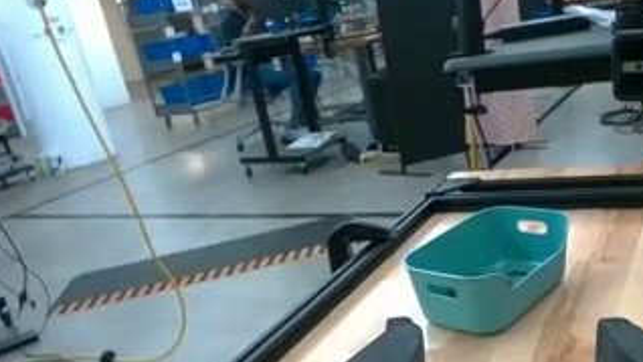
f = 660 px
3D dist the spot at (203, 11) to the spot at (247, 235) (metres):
3.3
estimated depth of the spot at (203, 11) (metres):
6.4
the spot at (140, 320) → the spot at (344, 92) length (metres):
3.2
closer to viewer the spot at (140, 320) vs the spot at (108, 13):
spot at (140, 320)
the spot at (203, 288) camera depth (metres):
3.2
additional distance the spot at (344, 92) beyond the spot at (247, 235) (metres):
2.0
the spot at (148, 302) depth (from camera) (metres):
3.1
